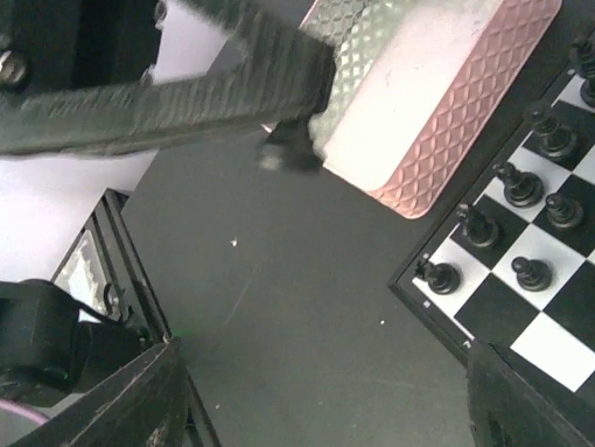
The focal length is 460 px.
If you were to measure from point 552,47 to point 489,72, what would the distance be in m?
0.046

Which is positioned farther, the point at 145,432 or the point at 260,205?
the point at 260,205

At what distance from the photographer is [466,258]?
0.245 metres

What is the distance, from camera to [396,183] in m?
0.262

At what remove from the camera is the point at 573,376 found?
0.194 meters

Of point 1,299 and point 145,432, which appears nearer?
point 145,432

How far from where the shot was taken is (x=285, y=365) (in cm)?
33.0

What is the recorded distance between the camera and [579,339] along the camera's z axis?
0.196 metres

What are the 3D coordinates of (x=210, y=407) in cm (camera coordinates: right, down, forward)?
(-6.9, 14.7, 37.1)

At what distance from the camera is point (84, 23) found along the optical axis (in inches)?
4.61

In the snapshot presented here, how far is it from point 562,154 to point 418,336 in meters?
0.126

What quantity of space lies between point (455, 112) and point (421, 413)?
0.560 feet

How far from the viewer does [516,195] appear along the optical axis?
0.743ft

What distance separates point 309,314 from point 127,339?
0.197 m

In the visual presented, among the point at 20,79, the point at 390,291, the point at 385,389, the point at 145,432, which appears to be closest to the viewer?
the point at 145,432

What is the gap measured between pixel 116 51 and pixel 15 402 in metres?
0.346

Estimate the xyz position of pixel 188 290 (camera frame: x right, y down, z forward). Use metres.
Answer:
(-0.105, 0.064, 0.446)

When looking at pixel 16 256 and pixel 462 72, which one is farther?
pixel 16 256

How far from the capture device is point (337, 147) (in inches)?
14.40

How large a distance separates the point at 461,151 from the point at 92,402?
0.259 meters

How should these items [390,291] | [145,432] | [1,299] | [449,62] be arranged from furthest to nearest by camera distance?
[1,299] → [449,62] → [390,291] → [145,432]

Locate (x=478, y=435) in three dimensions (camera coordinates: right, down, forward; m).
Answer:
(0.035, 0.041, 0.087)

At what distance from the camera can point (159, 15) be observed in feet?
0.425
